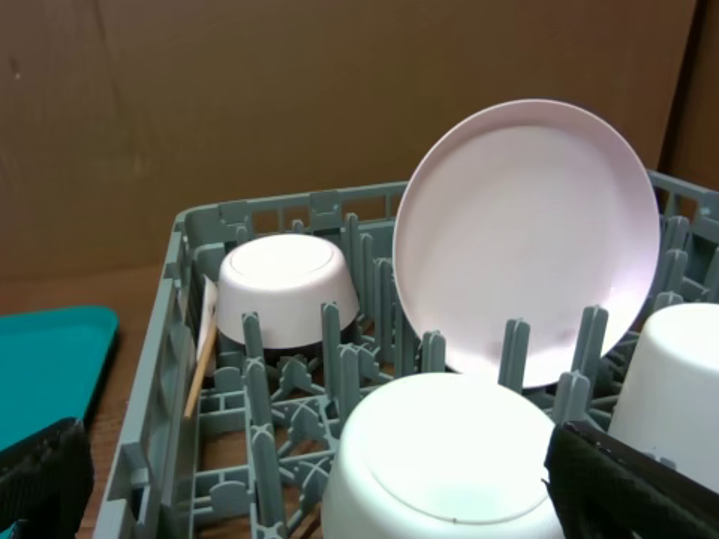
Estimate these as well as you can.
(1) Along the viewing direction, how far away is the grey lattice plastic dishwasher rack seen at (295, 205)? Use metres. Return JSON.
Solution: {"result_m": 0.496}
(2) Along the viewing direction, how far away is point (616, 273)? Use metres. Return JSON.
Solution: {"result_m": 0.347}
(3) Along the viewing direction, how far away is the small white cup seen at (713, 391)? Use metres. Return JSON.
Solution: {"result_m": 0.213}
